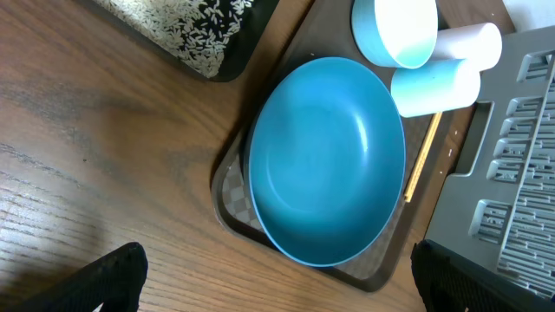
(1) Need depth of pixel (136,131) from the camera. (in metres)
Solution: 0.222 metres.
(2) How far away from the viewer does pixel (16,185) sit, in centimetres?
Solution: 18.6 centimetres.
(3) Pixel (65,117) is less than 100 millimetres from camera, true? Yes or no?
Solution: No.
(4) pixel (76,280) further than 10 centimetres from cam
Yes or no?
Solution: No.
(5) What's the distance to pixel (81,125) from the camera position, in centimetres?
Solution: 20.3 centimetres.
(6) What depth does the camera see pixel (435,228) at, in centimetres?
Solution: 45.1 centimetres.
